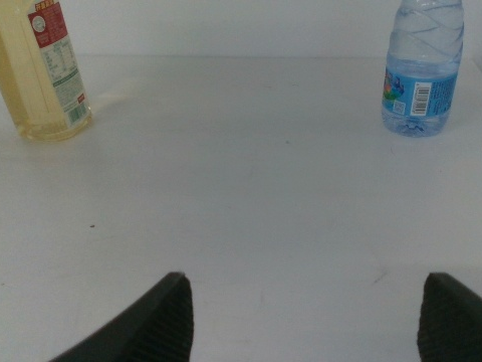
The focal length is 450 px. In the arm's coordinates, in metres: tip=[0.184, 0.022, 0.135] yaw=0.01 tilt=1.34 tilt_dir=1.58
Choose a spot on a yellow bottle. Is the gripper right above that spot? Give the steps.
Yellow bottle: pixel (38, 70)
Where the gripper would land: below the image
Error right in the image ≈ -0.225 m
Error up in the image ≈ 0.307 m
Image right, in the arm's axes = (cos(yaw), sin(yaw)) = (cos(0.01), sin(0.01)) = (1.000, 0.010)
Image up, in the arm's axes = (-sin(yaw), cos(yaw)) = (-0.010, 1.000)
Move = error right × image right + error up × image up = -0.225 × (1.000, 0.010) + 0.307 × (-0.010, 1.000) = (-0.228, 0.305) m
Goal = tip + move = (0.184, 0.022) + (-0.228, 0.305) = (-0.044, 0.327) m
Length of the move = √((-0.228)² + 0.305²) = 0.381 m
Lined up (within 0.02 m)? 0.381 ≥ 0.02, so no
